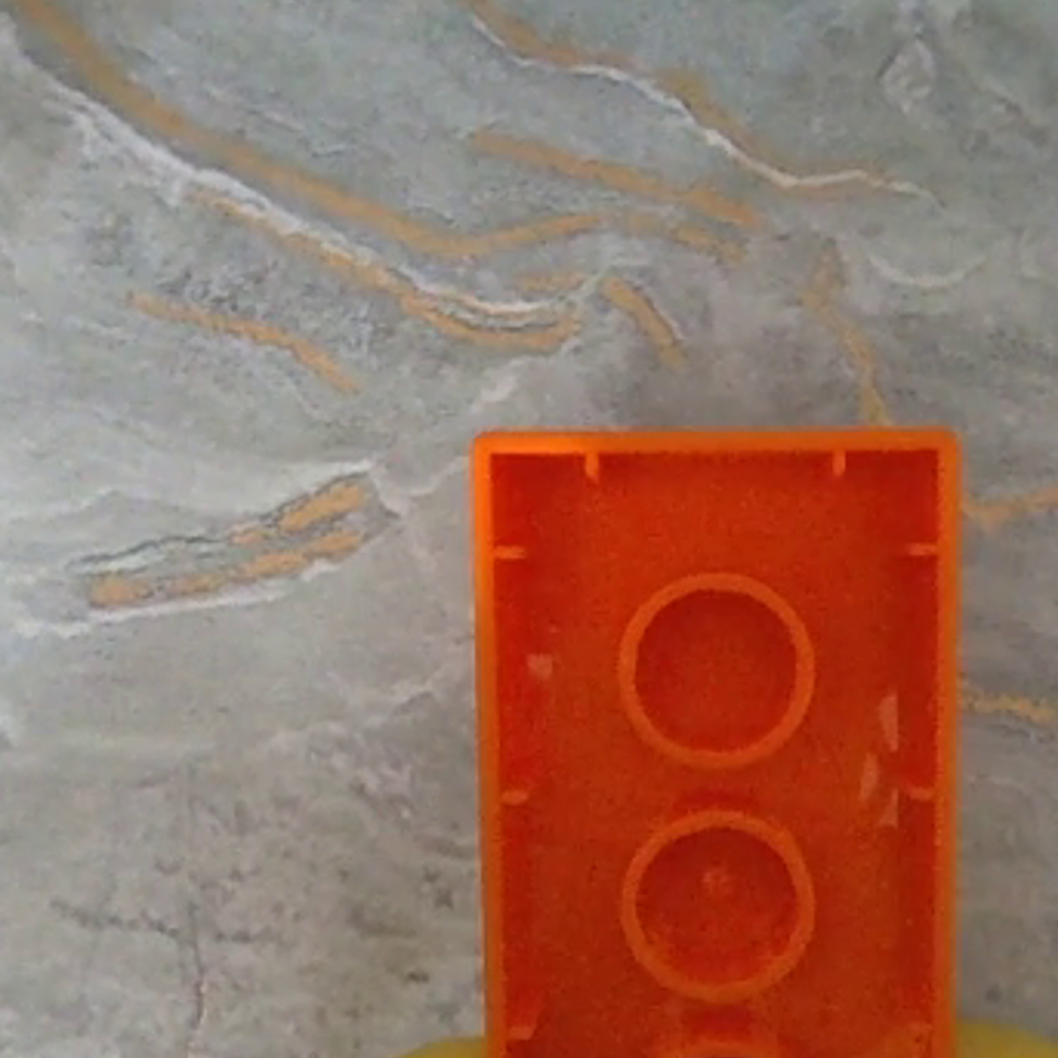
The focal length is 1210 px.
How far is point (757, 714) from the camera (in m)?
0.082
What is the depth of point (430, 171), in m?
0.091
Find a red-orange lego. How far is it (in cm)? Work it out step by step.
Pixel: (720, 612)
Endpoints: (485, 899), (951, 899)
Size in pixels = 951 − 485 = 466 px
Actual size ≈ 3.1 cm
Depth = focal length × actual size ÷ size in pixels = 1210 × 3.1 ÷ 466 = 8.0 cm
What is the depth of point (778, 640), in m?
0.081
